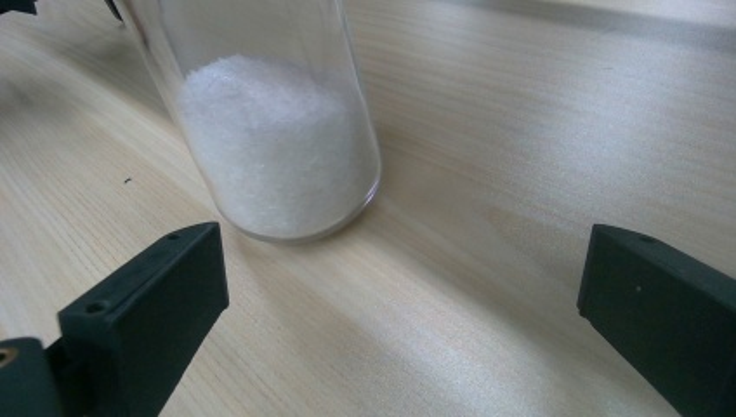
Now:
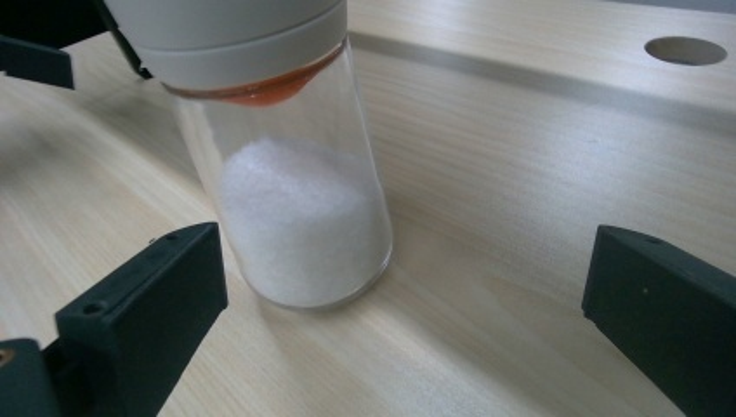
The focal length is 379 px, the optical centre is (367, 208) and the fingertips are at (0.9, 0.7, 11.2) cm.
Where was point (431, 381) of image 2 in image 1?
[421, 314]
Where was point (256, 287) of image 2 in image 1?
[228, 215]
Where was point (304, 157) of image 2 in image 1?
[277, 67]
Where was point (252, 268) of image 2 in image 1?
[221, 191]
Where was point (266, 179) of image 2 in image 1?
[231, 86]
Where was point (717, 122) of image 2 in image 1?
out of view
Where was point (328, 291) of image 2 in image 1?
[307, 218]
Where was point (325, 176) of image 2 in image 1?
[300, 84]
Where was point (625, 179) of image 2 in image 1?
[646, 107]
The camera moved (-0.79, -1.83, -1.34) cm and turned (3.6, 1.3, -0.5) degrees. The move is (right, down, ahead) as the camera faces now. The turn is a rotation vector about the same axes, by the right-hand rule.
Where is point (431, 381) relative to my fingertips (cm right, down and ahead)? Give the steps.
Match in image 1: (421, 314)
Lens distortion: small
With the camera's turn undone = (421, 314) rotated by (-3.6, -1.3, 0.5) degrees = (412, 340)
Parallax in y = 340 − 381 = -41 px
Pixels from centre = 340 − 208 = 132 px
Depth = (focal length × move down − pixels from centre × move ahead) / parallax = (379 × (-1.83) − 132 × (-1.34)) / (-41) = (-693.57 − (-176.88)) / (-41) = -516.69 / (-41) = 12.6 cm
Right of the camera = (x − centre x) × depth / focal length = (431 − 367) × 12.6 / 379 = 2.1 cm
Down from the camera = (y − centre y) × depth / focal length = (381 − 208) × 12.6 / 379 = 5.8 cm
From the fingertips = (right, down, depth) − fingertips = (2.1, 5.8, 12.6) − (0.9, 0.7, 11.2) = (1.2, 5.1, 1.4) cm
Between the fingers? no
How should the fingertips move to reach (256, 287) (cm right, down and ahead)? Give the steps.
Match in image 1: (228, 215)
Lens distortion: small
With the camera's turn undone = (228, 215) rotated by (-3.6, -1.3, 0.5) degrees = (218, 238)
Parallax in y = 238 − 287 = -49 px
Pixels from centre = 238 − 208 = 30 px
Depth = (focal length × move down − pixels from centre × move ahead) / parallax = (379 × (-1.83) − 30 × (-1.34)) / (-49) = (-693.57 − (-40.2)) / (-49) = -653.37 / (-49) = 13.3 cm
Right of the camera = (x − centre x) × depth / focal length = (256 − 367) × 13.3 / 379 = -3.9 cm
Down from the camera = (y − centre y) × depth / focal length = (287 − 208) × 13.3 / 379 = 2.8 cm
From the fingertips = (right, down, depth) − fingertips = (-3.9, 2.8, 13.3) − (0.9, 0.7, 11.2) = (-4.8, 2.1, 2.1) cm
Between the fingers? no
